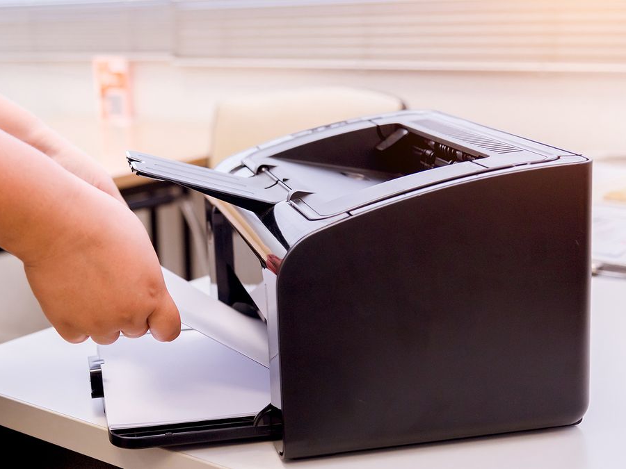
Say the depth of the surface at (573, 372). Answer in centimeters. 93.4 centimetres.
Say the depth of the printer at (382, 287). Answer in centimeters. 91.0 centimetres.
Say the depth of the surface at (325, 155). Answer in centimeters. 115.8 centimetres.
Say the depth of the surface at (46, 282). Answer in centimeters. 89.7 centimetres.
